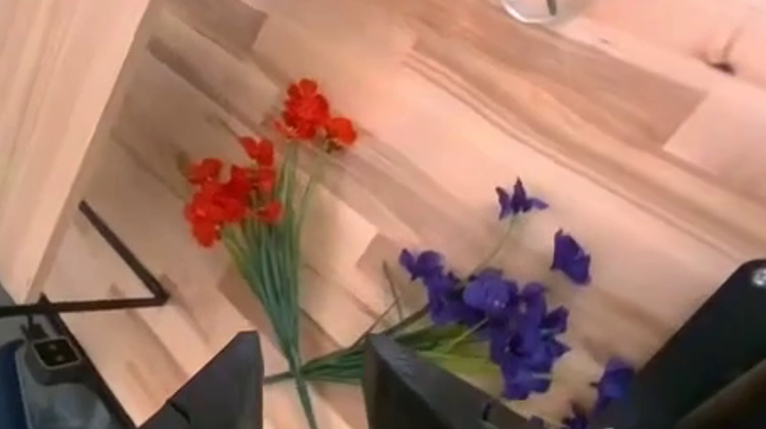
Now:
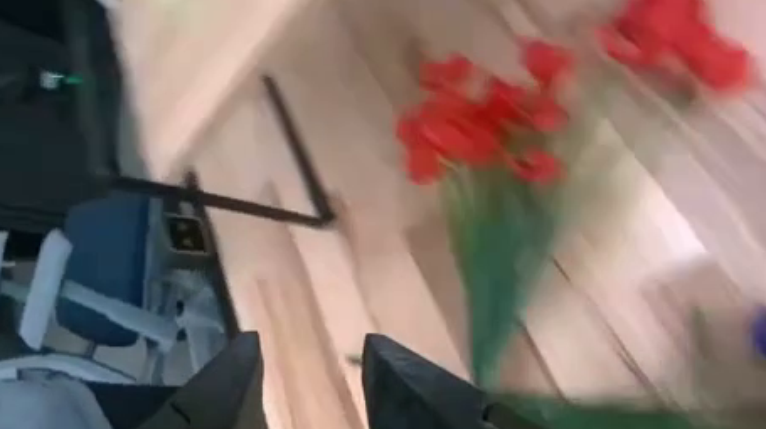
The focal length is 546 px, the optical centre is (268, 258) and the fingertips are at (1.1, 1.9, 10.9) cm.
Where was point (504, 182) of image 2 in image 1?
[257, 227]
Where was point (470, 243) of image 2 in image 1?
[252, 272]
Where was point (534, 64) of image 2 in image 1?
[252, 152]
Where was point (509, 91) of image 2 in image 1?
[242, 172]
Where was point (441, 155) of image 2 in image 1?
[217, 224]
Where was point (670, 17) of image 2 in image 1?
[311, 108]
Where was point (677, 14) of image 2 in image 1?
[314, 105]
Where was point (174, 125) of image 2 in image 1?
[22, 258]
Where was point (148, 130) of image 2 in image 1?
out of view
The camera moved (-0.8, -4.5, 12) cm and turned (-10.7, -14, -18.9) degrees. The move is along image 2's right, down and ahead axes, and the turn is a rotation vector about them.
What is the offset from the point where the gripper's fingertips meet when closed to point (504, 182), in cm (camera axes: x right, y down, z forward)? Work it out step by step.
Match in image 1: (257, 227)
Lens distortion: small
Corrected for the turn = (257, 227) rotated by (10.7, 14, 18.9) degrees = (421, 142)
Disparity in x = 421 − 504 = -83 px
Pixels from centre = 421 − 268 = 153 px
Depth = (focal length × move right − pixels from centre × move ahead) / disparity = (546 × (-0.8) − 153 × 12) / (-83) = (-436.8 − 1836) / (-83) = -2272.8 / (-83) = 27.4 cm
Right of the camera = (x − centre x) × depth / focal length = (504 − 268) × 27.4 / 546 = 11.8 cm
Down from the camera = (y − centre y) × depth / focal length = (182 − 258) × 27.4 / 546 = -3.8 cm
From the fingertips = (right, down, depth) − fingertips = (11.8, -3.8, 27.4) − (1.1, 1.9, 10.9) = (10.7, -5.7, 16.5) cm
Between the fingers? no
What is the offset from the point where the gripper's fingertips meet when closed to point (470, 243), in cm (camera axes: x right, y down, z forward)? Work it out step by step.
Match in image 1: (252, 272)
Lens distortion: small
Corrected for the turn = (252, 272) rotated by (10.7, 14, 18.9) degrees = (399, 186)
Disparity in x = 399 − 470 = -71 px
Pixels from centre = 399 − 268 = 131 px
Depth = (focal length × move right − pixels from centre × move ahead) / disparity = (546 × (-0.8) − 131 × 12) / (-71) = (-436.8 − 1572) / (-71) = -2008.8 / (-71) = 28.3 cm
Right of the camera = (x − centre x) × depth / focal length = (470 − 268) × 28.3 / 546 = 10.5 cm
Down from the camera = (y − centre y) × depth / focal length = (243 − 258) × 28.3 / 546 = -0.8 cm
From the fingertips = (right, down, depth) − fingertips = (10.5, -0.8, 28.3) − (1.1, 1.9, 10.9) = (9.4, -2.7, 17.4) cm
Between the fingers? no
